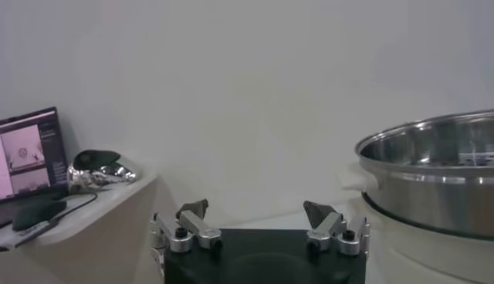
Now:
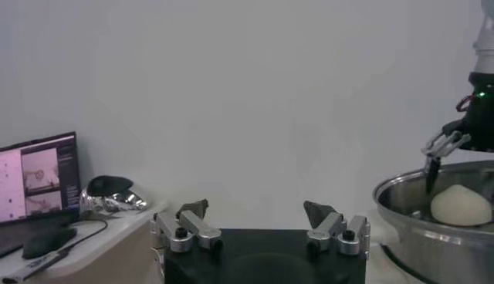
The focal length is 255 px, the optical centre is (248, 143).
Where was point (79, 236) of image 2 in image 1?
[69, 208]
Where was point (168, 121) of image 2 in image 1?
[152, 92]
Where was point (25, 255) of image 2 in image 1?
[15, 228]
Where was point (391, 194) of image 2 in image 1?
[374, 149]
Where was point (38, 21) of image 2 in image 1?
out of view
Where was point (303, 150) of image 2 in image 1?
[289, 115]
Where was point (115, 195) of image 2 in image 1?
[103, 168]
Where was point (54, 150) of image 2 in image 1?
[35, 126]
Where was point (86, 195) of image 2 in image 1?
[73, 170]
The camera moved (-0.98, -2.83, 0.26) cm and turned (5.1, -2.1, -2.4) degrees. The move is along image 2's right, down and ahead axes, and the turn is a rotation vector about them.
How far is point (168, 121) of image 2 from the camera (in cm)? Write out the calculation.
Match in image 1: (152, 92)
Lens distortion: small
With the camera's turn undone = (152, 92) rotated by (-5.1, 2.1, 2.4) degrees = (165, 112)
Parallax in y = 112 - 121 = -9 px, too small to triangulate
Estimated depth ≈ 73.5 cm
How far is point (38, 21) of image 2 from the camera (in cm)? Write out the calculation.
Match in image 1: out of view, so can't triangulate
Estimated depth ≈ 76.9 cm
